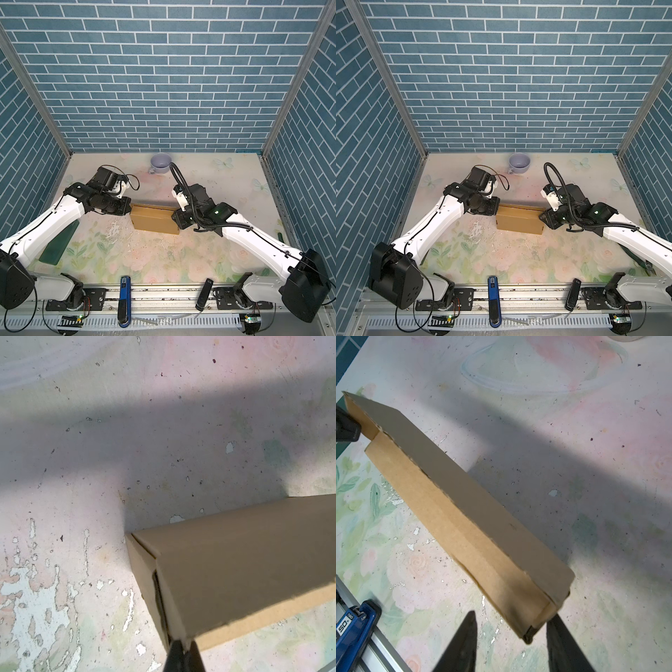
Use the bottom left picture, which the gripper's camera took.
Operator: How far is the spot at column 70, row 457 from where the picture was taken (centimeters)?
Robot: 22.7 cm.
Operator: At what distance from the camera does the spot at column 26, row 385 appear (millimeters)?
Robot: 219 mm.
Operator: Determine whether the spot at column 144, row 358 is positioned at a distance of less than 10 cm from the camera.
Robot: Nope.
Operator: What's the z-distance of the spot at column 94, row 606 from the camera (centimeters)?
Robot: 23.4 cm.
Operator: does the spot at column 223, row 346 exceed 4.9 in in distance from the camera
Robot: Yep.
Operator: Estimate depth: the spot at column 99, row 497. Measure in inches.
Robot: 9.2 in.
